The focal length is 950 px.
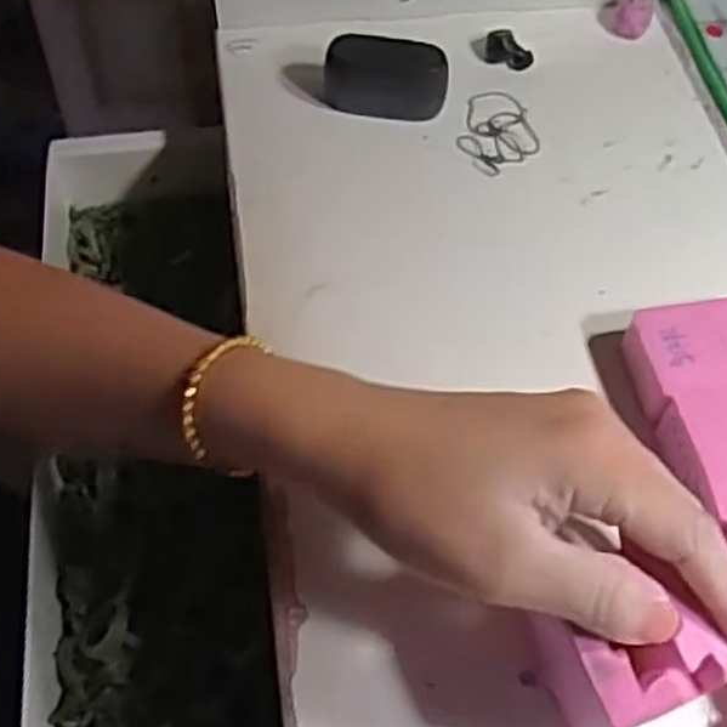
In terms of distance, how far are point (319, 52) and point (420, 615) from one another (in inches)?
11.94

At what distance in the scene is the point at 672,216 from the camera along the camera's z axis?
1.480 feet

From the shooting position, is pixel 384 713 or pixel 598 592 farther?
pixel 384 713

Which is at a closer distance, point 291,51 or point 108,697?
point 108,697

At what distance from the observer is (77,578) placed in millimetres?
443

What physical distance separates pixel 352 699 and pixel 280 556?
0.193ft

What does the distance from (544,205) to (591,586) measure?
0.237 meters

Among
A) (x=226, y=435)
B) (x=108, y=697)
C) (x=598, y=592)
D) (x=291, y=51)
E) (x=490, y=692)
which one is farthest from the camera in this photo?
(x=291, y=51)

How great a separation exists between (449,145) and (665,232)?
0.380 ft

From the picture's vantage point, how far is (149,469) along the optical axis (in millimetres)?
471

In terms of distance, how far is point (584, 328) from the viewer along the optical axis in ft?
1.371

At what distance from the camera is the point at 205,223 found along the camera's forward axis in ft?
1.858

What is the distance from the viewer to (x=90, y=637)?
429 mm

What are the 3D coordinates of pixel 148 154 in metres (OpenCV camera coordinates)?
(-0.120, -0.118, 0.535)

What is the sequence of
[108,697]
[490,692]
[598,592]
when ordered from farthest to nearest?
[108,697] → [490,692] → [598,592]

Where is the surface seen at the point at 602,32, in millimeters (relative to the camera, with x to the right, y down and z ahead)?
(136, -189, 520)

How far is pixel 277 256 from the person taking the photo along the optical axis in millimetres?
435

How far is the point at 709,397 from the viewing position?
368 millimetres

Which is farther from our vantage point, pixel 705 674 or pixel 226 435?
pixel 226 435

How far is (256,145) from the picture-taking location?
18.73 inches

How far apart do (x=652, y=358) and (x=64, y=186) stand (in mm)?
345

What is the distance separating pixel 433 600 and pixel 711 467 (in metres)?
0.115

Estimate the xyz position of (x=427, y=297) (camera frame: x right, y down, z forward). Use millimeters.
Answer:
(30, -31, 433)
